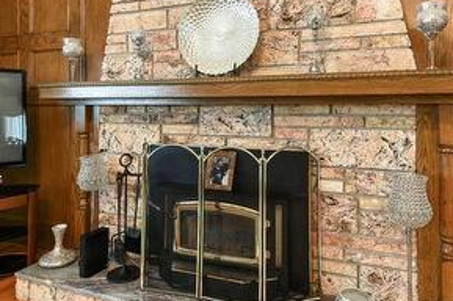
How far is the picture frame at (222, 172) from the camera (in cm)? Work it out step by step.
Endpoints: (220, 149), (220, 191)
True span ≈ 21.6 cm
Span in pixels = 191 − 149 = 42 px
Focal length ≈ 340 px
Depth = focal length × true span / span in pixels = 340 × 21.6 / 42 = 174.9 cm
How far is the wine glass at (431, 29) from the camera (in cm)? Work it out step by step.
Endpoints: (432, 0), (432, 69)
True span ≈ 28.8 cm
Span in pixels = 69 − 0 = 69 px
Depth = focal length × true span / span in pixels = 340 × 28.8 / 69 = 141.9 cm
